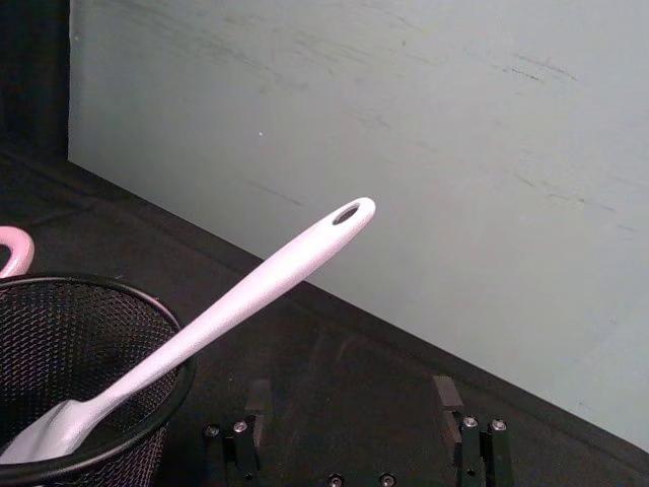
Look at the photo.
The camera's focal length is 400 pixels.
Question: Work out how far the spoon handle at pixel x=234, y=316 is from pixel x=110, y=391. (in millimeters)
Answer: About 62mm.

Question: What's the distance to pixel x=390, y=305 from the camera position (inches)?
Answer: About 29.2in.

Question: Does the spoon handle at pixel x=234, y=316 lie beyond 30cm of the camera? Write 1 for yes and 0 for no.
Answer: 0

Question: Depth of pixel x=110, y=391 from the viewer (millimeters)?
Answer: About 154mm.

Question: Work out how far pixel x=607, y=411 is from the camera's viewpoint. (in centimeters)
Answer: About 68.3cm.

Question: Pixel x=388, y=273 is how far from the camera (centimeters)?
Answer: About 71.9cm.

